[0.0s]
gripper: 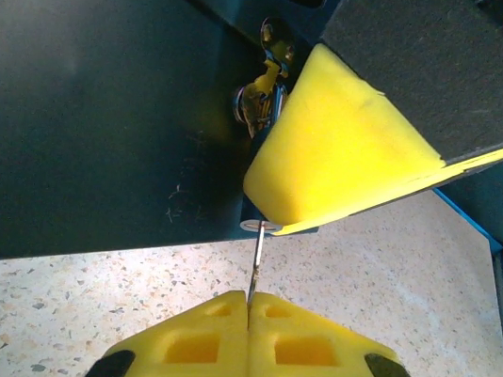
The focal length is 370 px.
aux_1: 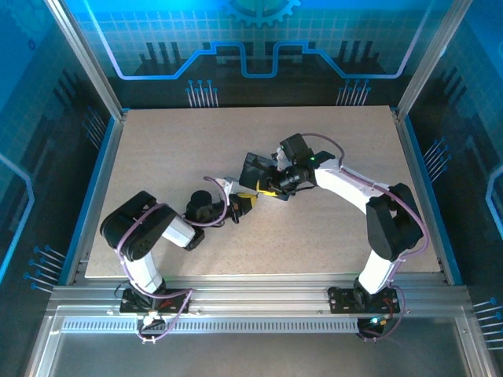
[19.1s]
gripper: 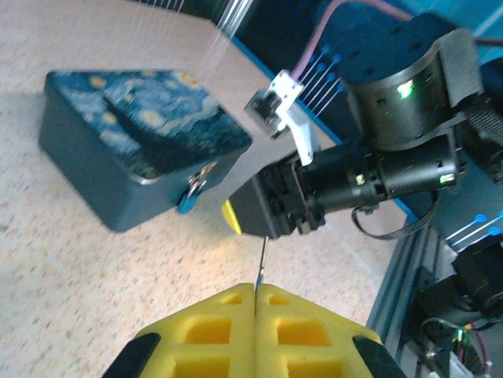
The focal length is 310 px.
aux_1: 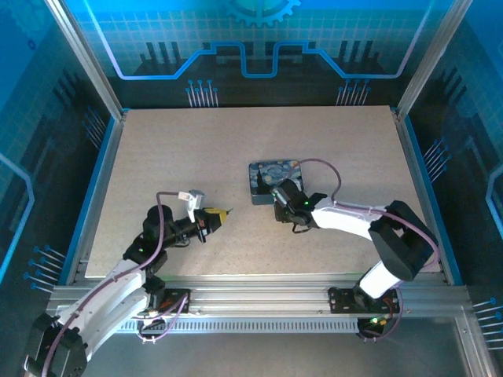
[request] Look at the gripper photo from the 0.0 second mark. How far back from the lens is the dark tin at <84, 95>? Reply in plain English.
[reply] Approximately 6.2 cm.
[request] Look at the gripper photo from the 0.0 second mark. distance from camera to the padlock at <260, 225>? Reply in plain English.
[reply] About 9.4 cm.
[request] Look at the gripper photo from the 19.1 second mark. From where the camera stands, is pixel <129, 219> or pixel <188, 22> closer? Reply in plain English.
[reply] The nearer one is pixel <129, 219>.
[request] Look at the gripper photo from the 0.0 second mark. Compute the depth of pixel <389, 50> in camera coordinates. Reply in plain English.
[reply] That's 7.5 cm.
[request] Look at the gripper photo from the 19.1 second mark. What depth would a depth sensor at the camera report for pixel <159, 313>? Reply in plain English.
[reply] It's roughly 24.3 cm from the lens.
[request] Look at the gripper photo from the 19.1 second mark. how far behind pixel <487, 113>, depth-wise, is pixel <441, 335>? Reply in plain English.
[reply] Estimated 21.6 cm.
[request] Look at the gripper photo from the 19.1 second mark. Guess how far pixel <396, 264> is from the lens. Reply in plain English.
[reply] Pixel <396, 264> sits about 50.6 cm away.
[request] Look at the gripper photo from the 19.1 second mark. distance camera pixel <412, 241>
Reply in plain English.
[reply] Approximately 60.5 cm.
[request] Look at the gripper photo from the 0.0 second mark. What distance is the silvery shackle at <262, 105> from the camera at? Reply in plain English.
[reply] 9.7 cm, roughly.
